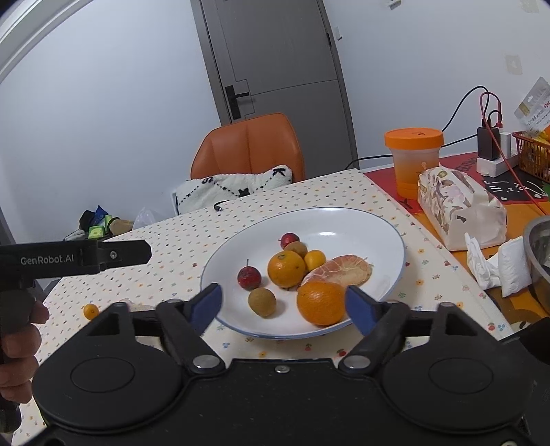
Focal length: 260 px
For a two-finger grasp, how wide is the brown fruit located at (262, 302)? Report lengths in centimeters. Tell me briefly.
Close to 2.9 cm.

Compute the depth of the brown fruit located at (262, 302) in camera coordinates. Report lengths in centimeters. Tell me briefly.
Around 22.4 cm.

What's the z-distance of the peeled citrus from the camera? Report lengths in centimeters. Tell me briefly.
Depth: 23.8 cm.

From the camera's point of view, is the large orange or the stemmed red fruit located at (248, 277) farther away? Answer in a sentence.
The stemmed red fruit is deeper.

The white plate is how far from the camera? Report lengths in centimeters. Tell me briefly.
Roughly 30.7 cm.

